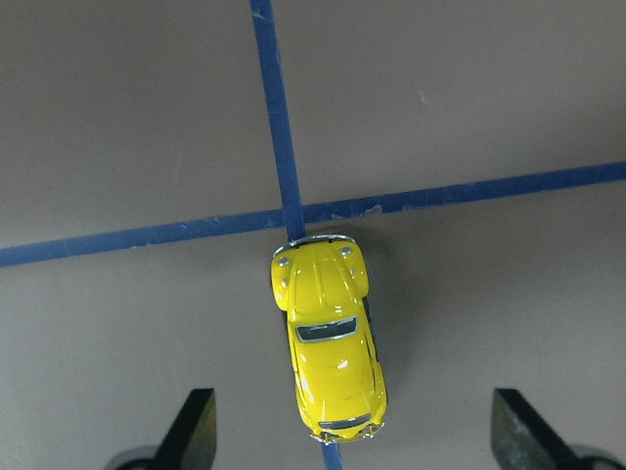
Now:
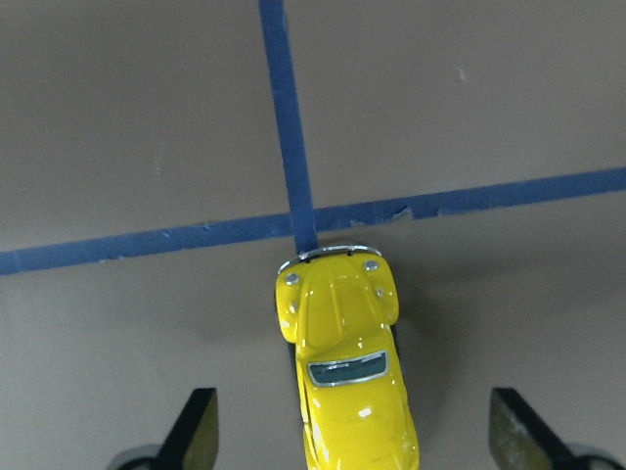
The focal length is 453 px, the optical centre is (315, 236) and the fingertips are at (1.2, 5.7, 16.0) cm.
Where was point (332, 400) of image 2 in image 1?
[314, 353]
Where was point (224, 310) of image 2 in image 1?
[230, 286]
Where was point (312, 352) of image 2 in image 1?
[299, 318]
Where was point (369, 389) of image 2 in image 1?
[343, 344]
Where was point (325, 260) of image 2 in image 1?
[310, 247]
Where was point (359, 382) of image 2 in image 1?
[335, 339]
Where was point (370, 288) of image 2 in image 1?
[345, 268]
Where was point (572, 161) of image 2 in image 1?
[513, 164]
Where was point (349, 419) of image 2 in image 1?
[327, 367]
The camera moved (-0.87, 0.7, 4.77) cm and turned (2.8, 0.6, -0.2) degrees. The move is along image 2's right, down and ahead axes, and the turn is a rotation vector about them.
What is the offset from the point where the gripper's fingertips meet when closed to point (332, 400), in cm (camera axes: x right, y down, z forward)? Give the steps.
Same point in image 1: (314, 353)
Lens distortion: small
With the camera's turn undone = (314, 353) rotated by (-2.8, -0.6, 0.2) degrees = (309, 377)
Parallax in x = 309 − 332 = -23 px
Pixels from centre = 309 − 315 = -6 px
Depth = (focal length × move right − pixels from centre × move ahead) ÷ parallax = (453 × (-0.87) − (-6) × 4.77) ÷ (-23) = (-394.11 − (-28.62)) ÷ (-23) = -365.49 ÷ (-23) = 15.9 cm
Right of the camera = (x − centre x) × depth ÷ focal length = (332 − 315) × 15.9 ÷ 453 = 0.6 cm
Down from the camera = (y − centre y) × depth ÷ focal length = (400 − 236) × 15.9 ÷ 453 = 5.8 cm
From the fingertips = (right, down, depth) − fingertips = (0.6, 5.8, 15.9) − (1.2, 5.7, 16.0) = (-0.6, 0.1, -0.1) cm
Between the fingers? yes
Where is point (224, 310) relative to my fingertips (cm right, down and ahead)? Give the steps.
Same point in image 1: (230, 286)
Lens distortion: small
With the camera's turn undone = (230, 286) rotated by (-2.8, -0.6, 0.2) degrees = (224, 308)
Parallax in y = 308 − 310 = -2 px, too small to triangulate
Depth by eye ≈ 19.6 cm
Right of the camera = (x − centre x) × depth ÷ focal length = (224 − 315) × 19.6 ÷ 453 = -3.9 cm
Down from the camera = (y − centre y) × depth ÷ focal length = (310 − 236) × 19.6 ÷ 453 = 3.2 cm
From the fingertips = (right, down, depth) − fingertips = (-3.9, 3.2, 19.6) − (1.2, 5.7, 16.0) = (-5.1, -2.5, 3.6) cm
Between the fingers? no
